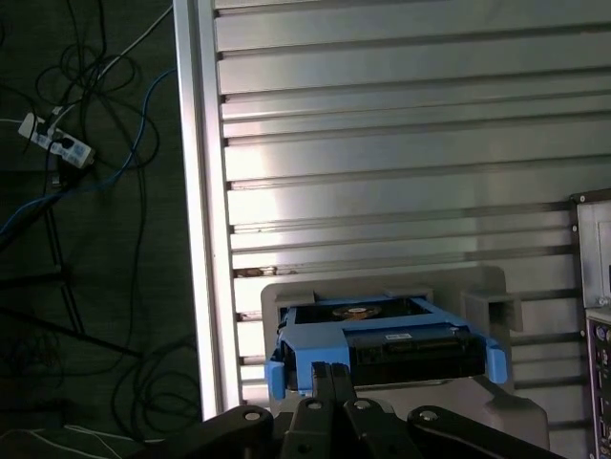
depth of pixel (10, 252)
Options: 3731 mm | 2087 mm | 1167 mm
1167 mm
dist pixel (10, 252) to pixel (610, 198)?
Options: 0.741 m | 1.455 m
1.455 m
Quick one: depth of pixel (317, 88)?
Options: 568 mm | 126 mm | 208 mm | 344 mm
344 mm
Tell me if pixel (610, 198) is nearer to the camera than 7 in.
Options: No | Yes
No
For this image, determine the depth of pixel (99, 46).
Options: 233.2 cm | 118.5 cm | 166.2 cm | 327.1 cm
118.5 cm
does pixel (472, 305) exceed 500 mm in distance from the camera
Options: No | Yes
No
